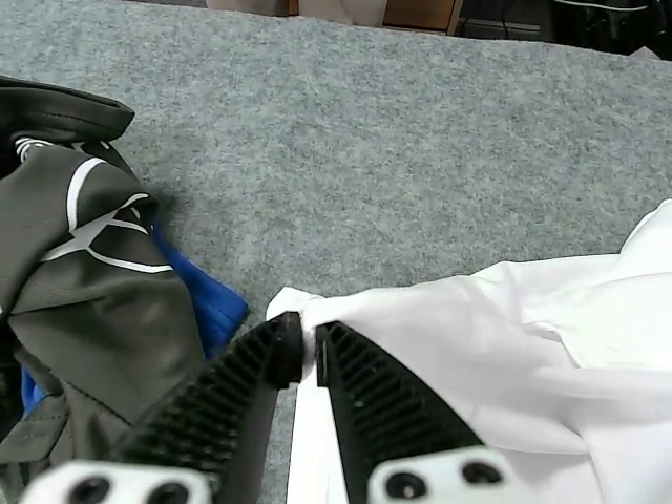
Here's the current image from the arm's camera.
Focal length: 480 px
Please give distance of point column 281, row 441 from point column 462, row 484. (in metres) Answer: Somewhere around 0.173 m.
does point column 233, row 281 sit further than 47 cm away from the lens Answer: no
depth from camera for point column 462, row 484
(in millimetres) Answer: Estimated at 74 mm.
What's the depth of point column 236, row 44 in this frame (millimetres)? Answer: 352 mm.
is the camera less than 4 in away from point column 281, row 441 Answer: no
